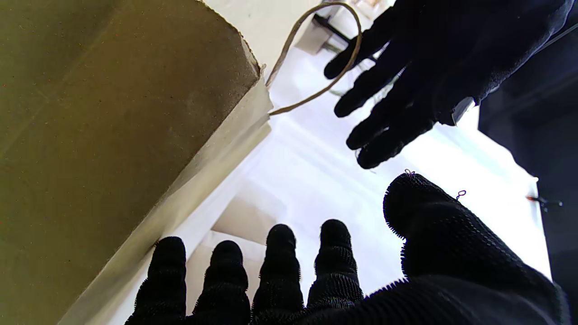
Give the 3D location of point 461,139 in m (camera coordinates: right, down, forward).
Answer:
(0.741, -0.102, 1.004)

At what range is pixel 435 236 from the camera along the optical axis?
0.203ft

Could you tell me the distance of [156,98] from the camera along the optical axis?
3.55 inches

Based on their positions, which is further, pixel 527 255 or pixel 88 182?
pixel 527 255

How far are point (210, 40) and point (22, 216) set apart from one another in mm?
94

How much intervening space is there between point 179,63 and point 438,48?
17.5cm

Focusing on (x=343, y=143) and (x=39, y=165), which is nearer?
(x=39, y=165)

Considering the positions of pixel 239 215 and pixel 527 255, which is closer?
pixel 239 215

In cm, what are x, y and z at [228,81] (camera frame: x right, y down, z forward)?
(-1.9, -3.0, 9.0)

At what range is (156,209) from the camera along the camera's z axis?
0.320 ft

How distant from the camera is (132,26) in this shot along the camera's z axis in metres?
0.089

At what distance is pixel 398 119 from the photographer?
19.1cm

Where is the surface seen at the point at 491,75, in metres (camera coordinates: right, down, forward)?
(0.105, -0.045, 0.122)

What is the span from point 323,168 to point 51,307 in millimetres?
667

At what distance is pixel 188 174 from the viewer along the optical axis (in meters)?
0.103

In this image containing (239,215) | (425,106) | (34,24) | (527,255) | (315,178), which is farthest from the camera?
(527,255)

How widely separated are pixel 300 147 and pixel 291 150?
1.38 inches

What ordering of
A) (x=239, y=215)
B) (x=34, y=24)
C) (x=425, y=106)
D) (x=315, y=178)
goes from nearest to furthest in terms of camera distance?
(x=34, y=24), (x=425, y=106), (x=239, y=215), (x=315, y=178)

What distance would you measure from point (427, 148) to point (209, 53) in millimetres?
1004

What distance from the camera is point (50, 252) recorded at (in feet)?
0.295

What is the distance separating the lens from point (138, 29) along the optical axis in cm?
8.9

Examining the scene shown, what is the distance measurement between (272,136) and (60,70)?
626 mm

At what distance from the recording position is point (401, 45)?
0.198 m
